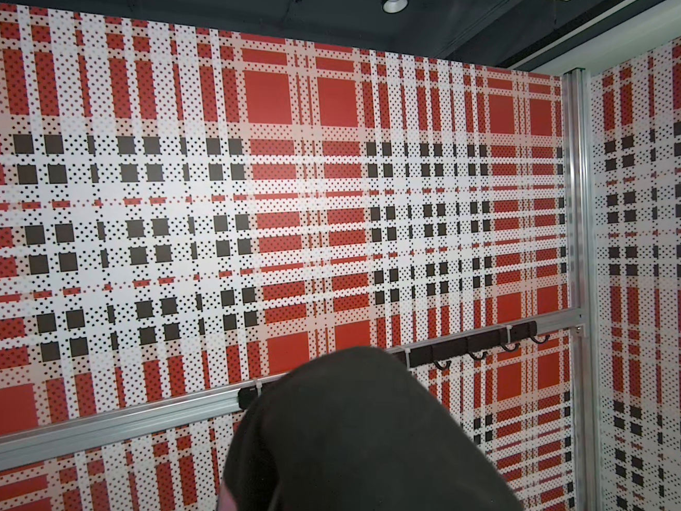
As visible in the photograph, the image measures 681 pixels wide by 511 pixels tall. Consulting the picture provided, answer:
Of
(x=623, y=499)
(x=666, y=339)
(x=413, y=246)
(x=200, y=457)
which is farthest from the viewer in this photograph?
(x=623, y=499)

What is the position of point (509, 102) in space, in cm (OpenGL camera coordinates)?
(33.6, 28.4, -74.2)

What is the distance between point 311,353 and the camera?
0.563 meters

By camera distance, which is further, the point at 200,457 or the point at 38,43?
the point at 200,457

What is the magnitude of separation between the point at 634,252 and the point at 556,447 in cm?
43.4

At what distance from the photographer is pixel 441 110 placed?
66.8 cm

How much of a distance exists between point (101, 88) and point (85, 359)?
32.7 centimetres

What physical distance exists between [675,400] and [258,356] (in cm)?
78.5

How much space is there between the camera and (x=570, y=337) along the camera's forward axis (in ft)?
2.705

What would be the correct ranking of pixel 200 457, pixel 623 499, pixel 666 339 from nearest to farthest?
pixel 200 457 → pixel 666 339 → pixel 623 499

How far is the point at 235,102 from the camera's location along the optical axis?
0.507 m

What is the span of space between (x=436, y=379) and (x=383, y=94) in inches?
19.56

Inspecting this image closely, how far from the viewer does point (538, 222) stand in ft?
2.557

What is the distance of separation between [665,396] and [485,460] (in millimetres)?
867

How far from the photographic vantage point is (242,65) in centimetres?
51.2

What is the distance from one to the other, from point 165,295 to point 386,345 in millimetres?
374

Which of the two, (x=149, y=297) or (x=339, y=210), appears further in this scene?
(x=339, y=210)

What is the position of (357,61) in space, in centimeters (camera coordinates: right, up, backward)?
(2.6, 29.7, -59.3)

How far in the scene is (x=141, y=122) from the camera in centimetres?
45.5

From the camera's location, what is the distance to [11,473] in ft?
1.281

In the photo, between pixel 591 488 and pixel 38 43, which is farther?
pixel 591 488

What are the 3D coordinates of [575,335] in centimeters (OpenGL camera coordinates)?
(52.9, -17.3, -82.2)

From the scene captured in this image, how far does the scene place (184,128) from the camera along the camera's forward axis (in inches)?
18.79
